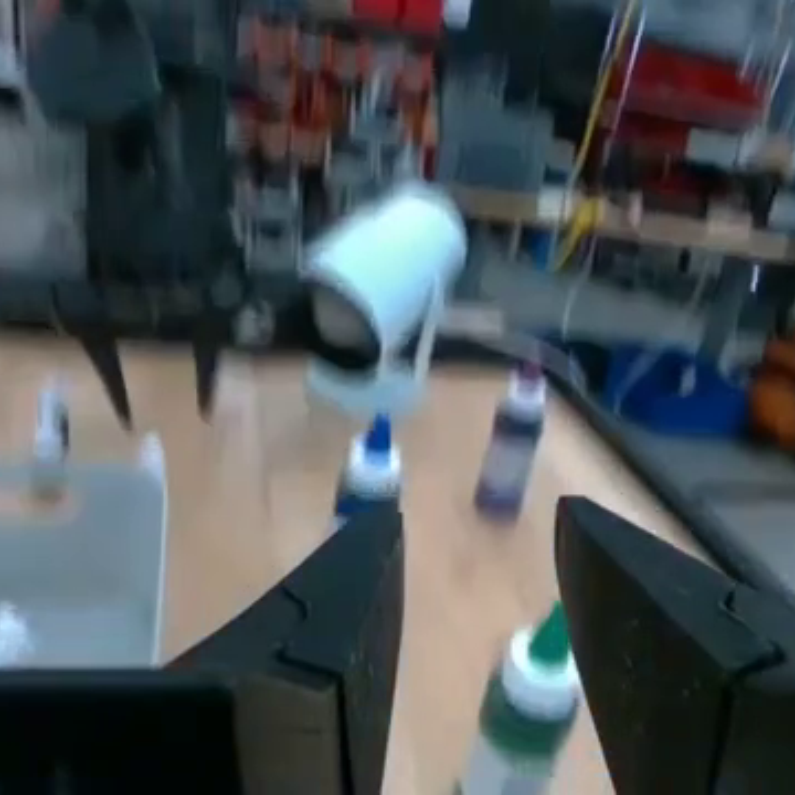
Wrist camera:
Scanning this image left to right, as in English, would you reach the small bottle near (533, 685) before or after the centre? after
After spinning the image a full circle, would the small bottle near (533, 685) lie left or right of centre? right
